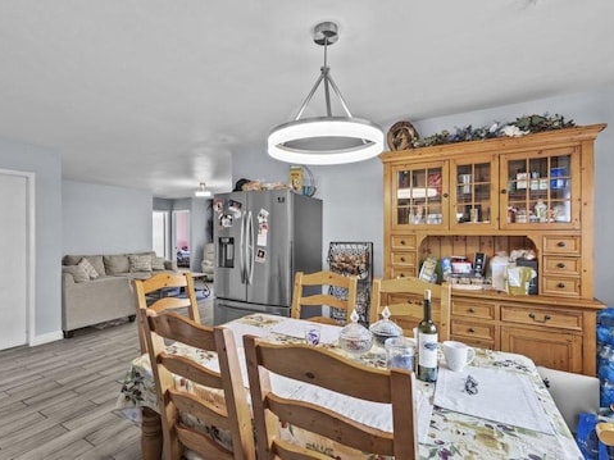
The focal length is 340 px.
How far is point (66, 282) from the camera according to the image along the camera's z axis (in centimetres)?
401

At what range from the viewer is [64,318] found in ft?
13.1

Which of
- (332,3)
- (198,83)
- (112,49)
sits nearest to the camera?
(332,3)

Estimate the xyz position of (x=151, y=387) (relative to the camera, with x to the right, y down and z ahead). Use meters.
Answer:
(-0.63, 0.64, 1.32)

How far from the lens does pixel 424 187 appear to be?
2933 mm

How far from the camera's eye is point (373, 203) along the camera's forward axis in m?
3.42

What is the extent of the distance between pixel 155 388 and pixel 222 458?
361 millimetres

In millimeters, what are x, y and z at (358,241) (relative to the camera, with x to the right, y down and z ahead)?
(503, 116, 3485)

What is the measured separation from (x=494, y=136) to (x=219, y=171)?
4034mm

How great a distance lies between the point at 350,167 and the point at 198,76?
1.78 meters

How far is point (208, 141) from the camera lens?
3.80 metres

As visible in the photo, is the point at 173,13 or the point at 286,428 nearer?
the point at 286,428

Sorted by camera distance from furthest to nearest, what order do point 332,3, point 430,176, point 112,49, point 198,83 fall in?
point 430,176, point 198,83, point 112,49, point 332,3

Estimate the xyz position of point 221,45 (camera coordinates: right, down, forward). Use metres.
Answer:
(-0.49, -1.04, 1.88)

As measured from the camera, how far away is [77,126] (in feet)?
10.3

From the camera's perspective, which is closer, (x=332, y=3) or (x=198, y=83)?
(x=332, y=3)

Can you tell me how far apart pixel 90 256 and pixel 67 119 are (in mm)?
3861

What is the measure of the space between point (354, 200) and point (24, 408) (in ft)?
10.8

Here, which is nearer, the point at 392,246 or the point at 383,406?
the point at 383,406

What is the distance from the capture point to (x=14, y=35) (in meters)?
1.68

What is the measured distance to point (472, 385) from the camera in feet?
4.01

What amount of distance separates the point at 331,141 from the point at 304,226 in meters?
1.17

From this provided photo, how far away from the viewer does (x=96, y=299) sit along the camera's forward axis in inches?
171
